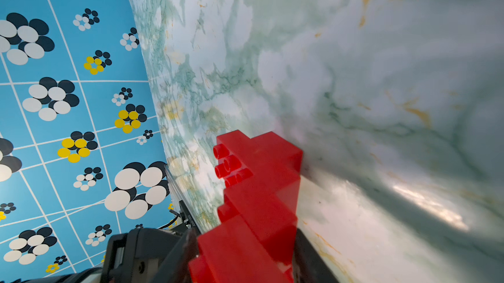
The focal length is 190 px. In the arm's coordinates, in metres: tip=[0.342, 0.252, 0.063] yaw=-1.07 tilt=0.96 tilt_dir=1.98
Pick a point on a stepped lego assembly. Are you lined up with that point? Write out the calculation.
Stepped lego assembly: pixel (241, 269)
Spot straight below the gripper: (309, 195)
Error right in the picture ≈ 0.023 m (measured in the arm's xy plane; from this camera angle, the point appears left of the landing spot)
Error up in the picture ≈ 0.021 m (measured in the arm's xy plane; from this camera angle, the point appears below the landing spot)
Picture right, in the arm's axes = (cos(yaw), sin(yaw)) = (cos(-1.07), sin(-1.07)) = (0.480, -0.877)
Picture up, in the arm's axes = (-sin(yaw), cos(yaw)) = (0.877, 0.480)
Move = error right * picture right + error up * picture up = 0.023 * (0.480, -0.877) + 0.021 * (0.877, 0.480) = (0.029, -0.010) m
Target = tip + move = (0.342, 0.252) + (0.029, -0.010) = (0.371, 0.242) m
Distance to move = sqrt(0.029^2 + (-0.010)^2) = 0.031 m
Lined up (within 0.02 m)? 0.031 >= 0.02, so no
